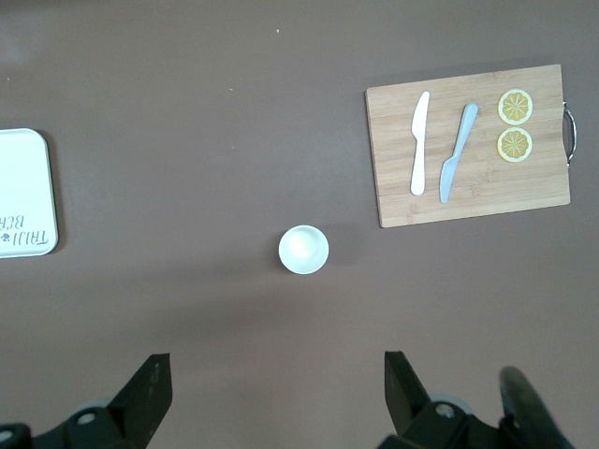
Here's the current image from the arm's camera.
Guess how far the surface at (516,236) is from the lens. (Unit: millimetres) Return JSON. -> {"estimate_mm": 634}
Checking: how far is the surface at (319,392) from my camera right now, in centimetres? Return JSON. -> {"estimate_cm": 65.4}
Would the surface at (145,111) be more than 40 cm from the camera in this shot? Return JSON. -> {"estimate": true}
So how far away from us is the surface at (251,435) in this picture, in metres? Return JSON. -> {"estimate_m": 0.660}
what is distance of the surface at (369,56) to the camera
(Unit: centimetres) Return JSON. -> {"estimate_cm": 61.5}
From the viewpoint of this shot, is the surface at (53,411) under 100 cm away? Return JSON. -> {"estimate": true}
